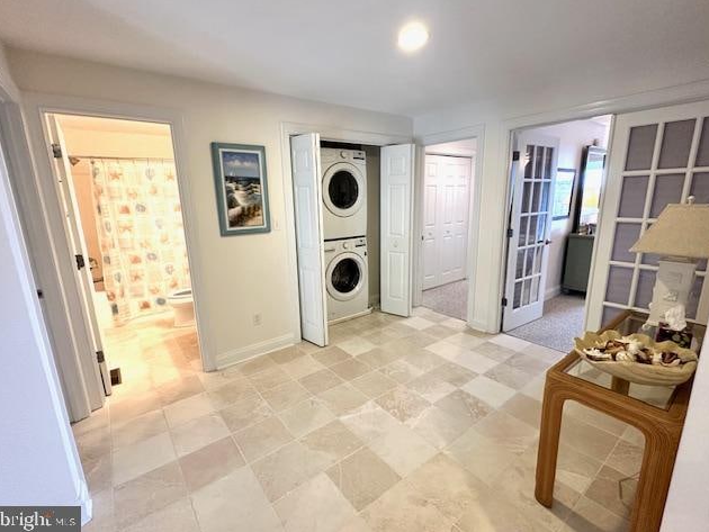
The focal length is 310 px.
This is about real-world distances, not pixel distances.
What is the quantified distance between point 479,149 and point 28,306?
11.0 ft

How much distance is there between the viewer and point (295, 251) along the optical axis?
298 centimetres

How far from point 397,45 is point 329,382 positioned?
2.33 m

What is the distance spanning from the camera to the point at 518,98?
8.86ft

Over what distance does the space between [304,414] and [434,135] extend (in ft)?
9.96

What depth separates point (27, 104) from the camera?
70.7 inches

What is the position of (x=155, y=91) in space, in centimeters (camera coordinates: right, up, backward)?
(-136, 120, -215)

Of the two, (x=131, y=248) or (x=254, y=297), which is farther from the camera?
(x=131, y=248)

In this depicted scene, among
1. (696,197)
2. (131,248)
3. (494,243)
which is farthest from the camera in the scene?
(131,248)

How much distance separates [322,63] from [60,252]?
2.07m

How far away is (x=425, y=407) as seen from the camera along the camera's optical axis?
2144mm

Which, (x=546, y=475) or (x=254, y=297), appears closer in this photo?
(x=546, y=475)

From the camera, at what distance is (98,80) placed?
196 cm

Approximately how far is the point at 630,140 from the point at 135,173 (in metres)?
4.74

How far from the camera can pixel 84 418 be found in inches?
82.7

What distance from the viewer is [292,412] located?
2132mm

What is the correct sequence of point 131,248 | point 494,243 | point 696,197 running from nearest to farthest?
point 696,197 < point 494,243 < point 131,248

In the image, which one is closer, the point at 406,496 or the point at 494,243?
the point at 406,496

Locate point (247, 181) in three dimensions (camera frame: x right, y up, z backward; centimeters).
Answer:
(-89, 70, -259)

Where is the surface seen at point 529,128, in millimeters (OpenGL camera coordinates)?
(1561, 1225, -2800)

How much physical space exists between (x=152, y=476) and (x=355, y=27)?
2570 mm

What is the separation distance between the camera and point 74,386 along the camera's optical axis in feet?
6.76

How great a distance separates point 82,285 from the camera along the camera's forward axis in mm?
2142
